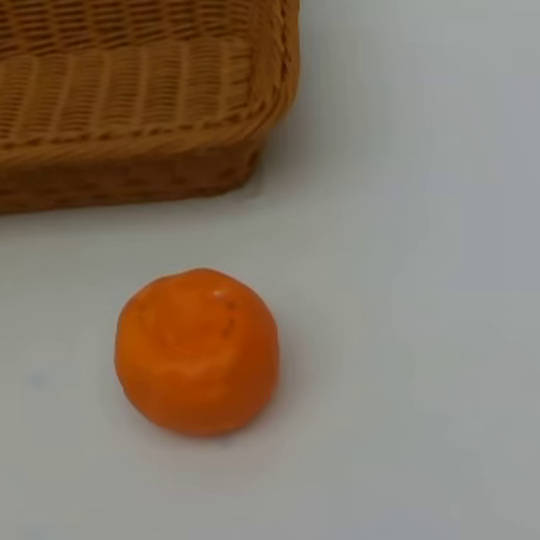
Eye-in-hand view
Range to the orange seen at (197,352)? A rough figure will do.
42cm

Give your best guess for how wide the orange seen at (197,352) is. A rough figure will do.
7cm

